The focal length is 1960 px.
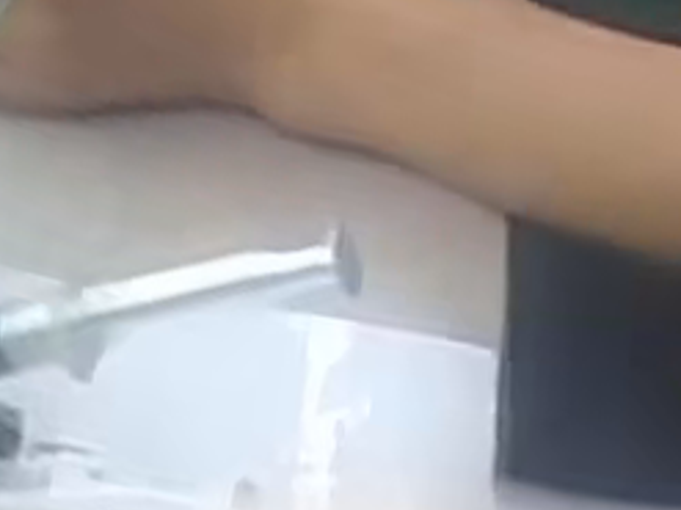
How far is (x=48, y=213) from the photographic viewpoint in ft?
2.019

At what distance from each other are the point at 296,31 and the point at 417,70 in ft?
0.133

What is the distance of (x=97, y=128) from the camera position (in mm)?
642

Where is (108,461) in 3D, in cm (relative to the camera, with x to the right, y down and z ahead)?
(-6.1, 5.5, 52.1)

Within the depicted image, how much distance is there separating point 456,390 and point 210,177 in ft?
0.383

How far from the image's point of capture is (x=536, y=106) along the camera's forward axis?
0.597 metres

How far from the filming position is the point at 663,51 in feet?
1.960

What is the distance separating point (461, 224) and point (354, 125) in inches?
1.89

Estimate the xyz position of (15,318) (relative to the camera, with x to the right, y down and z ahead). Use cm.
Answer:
(-7.5, 1.5, 45.5)

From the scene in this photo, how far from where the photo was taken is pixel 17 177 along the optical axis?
0.625 m

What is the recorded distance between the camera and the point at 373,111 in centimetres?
62.1

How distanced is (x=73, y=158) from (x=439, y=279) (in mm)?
128

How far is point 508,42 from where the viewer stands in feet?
1.985

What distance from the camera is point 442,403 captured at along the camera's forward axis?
571mm

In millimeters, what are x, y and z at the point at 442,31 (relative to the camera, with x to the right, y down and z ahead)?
(32, -69, 609)

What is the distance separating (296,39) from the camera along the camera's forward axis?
0.619m
